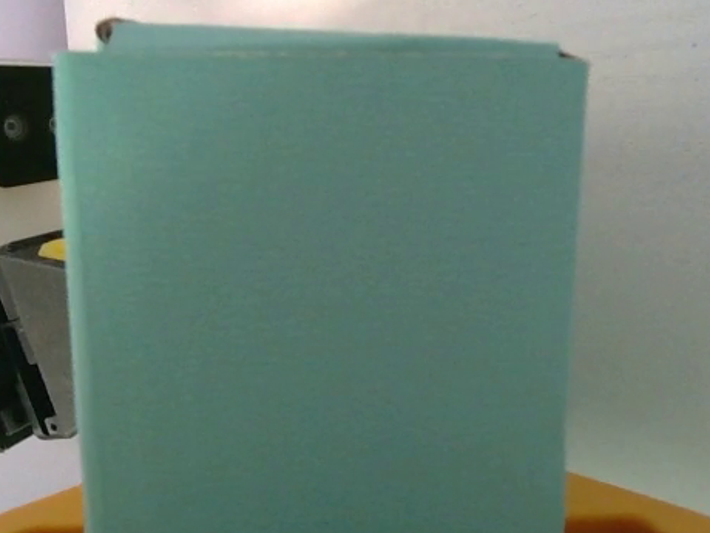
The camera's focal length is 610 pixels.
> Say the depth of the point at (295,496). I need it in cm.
5.6 centimetres
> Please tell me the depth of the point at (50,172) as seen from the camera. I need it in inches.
7.8 inches
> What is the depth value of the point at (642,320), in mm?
114 millimetres
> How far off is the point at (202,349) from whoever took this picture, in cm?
5.3 centimetres
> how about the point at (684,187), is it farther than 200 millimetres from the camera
no
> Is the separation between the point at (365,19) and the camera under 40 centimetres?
yes
